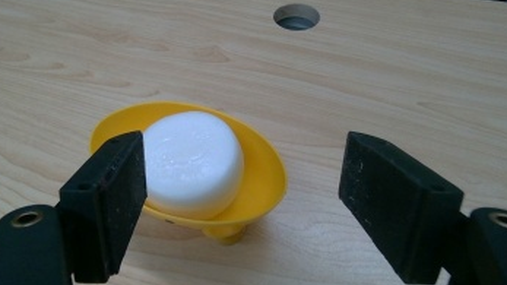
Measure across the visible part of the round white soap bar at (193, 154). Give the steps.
True span: about 6.6 cm
Opposite edges: (190, 111), (198, 218)
Apparent span = sqrt((198 - 190)^2 + (218 - 111)^2) = 107 px
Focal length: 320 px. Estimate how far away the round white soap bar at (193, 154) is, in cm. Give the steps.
Depth = focal length * true span / apparent span = 320 * 6.6 / 107 = 19.7 cm
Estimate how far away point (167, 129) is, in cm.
19.4
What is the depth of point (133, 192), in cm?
9.2
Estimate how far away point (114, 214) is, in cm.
7.7
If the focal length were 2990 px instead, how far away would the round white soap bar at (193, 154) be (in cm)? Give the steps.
Depth = focal length * true span / apparent span = 2990 * 6.6 / 107 = 184.4 cm
